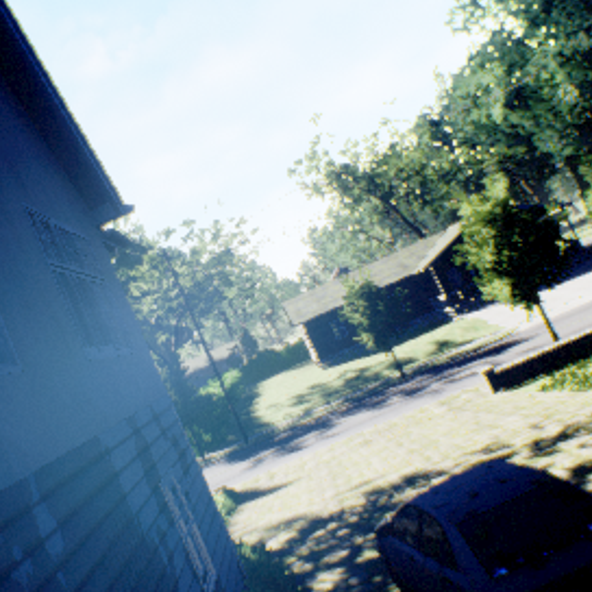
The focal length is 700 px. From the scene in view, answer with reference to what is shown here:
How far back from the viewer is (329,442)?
1183 inches

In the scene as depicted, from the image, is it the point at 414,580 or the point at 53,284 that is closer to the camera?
the point at 53,284

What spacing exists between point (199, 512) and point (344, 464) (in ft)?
45.1

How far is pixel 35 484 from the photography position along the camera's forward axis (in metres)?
5.09

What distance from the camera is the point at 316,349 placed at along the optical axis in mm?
57513

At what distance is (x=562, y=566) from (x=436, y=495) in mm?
2079

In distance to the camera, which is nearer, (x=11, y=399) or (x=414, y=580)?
(x=11, y=399)

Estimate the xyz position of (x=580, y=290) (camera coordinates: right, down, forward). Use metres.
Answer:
(16.38, -0.35, 44.66)

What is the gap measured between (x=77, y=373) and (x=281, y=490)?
1723 cm

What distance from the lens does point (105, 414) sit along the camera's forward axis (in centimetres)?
767

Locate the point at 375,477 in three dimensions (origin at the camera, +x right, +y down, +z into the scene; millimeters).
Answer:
(1846, 4572, 18141)

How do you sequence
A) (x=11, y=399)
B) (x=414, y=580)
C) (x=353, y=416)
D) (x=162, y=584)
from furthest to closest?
(x=353, y=416), (x=414, y=580), (x=162, y=584), (x=11, y=399)

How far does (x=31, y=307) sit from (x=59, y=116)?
4.79 m

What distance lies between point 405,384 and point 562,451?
23619 millimetres

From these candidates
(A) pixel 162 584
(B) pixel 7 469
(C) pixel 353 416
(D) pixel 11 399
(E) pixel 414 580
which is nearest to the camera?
(B) pixel 7 469

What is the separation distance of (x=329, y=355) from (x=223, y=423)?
15.5 metres

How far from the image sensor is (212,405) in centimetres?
4377

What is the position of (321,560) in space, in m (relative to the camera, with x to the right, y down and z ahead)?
(0.36, 4.94, 13.31)

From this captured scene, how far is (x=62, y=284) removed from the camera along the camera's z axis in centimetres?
1283

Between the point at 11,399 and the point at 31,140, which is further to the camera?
the point at 31,140

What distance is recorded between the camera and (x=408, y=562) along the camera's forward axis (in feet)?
30.5

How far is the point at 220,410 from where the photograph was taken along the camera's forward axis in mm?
47195

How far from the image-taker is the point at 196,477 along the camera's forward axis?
36.8ft
